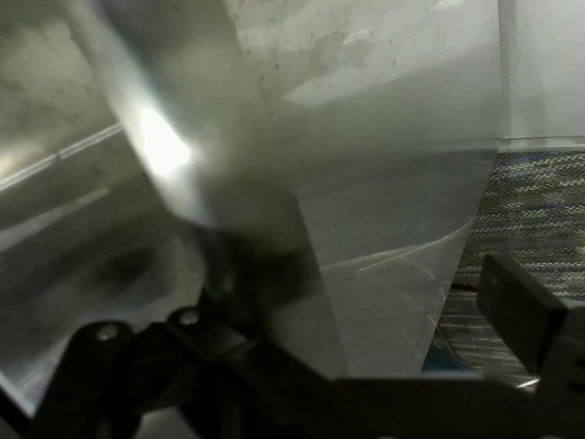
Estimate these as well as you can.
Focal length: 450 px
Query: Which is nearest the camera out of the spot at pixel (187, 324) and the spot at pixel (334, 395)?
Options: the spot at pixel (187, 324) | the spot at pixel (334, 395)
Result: the spot at pixel (334, 395)
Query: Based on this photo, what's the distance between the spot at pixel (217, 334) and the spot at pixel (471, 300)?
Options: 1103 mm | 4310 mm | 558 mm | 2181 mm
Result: 1103 mm
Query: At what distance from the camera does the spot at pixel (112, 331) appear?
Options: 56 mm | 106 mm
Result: 106 mm
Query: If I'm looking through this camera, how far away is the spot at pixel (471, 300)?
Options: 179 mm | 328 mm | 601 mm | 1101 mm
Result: 1101 mm
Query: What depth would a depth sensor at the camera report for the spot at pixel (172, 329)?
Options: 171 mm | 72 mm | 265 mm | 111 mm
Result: 111 mm
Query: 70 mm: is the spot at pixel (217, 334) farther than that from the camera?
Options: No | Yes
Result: Yes
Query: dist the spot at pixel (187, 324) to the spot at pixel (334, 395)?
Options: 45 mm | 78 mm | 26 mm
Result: 45 mm
